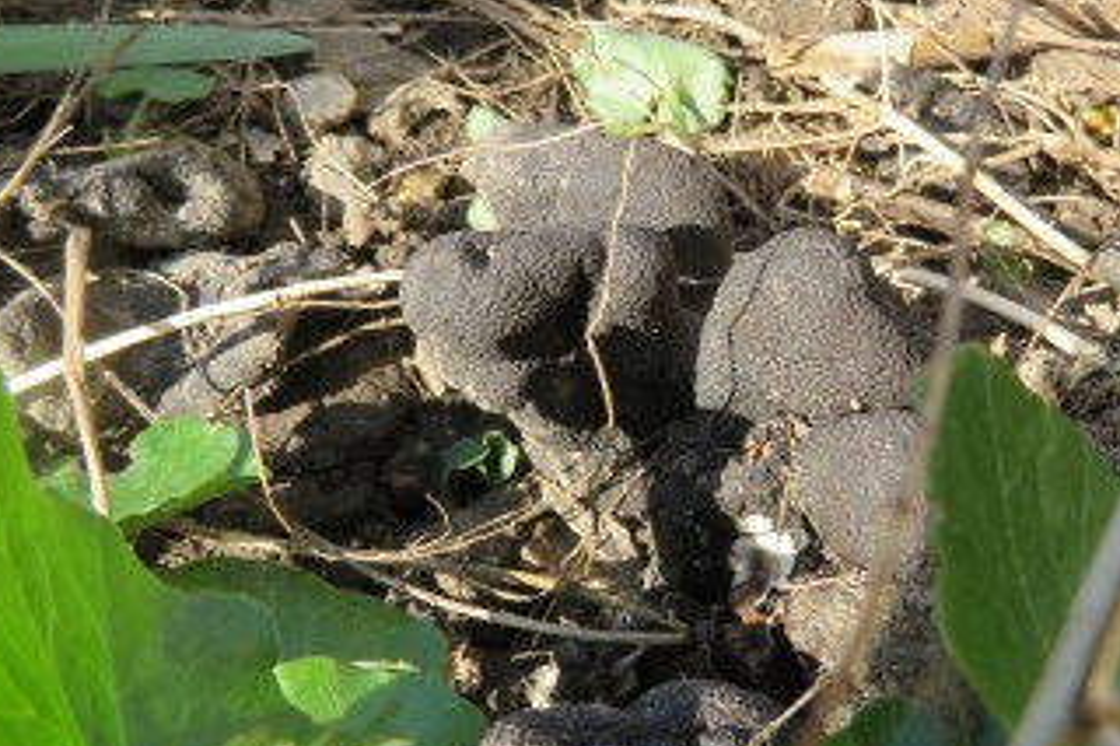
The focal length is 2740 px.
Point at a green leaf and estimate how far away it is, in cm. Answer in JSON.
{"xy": [36, 47], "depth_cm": 45.1}
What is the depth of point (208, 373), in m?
0.40
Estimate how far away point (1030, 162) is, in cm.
47.5
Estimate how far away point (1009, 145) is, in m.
0.48
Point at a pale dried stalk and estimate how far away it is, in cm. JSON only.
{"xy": [82, 365], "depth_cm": 37.4}
